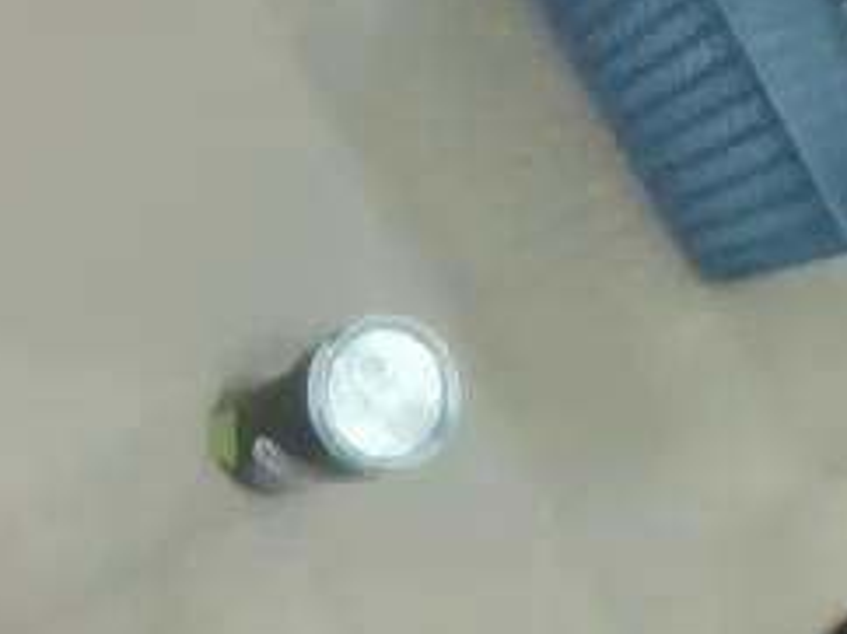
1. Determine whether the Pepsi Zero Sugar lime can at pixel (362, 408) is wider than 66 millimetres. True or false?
False
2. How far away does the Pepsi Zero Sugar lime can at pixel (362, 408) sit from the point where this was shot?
43.4 centimetres or so.
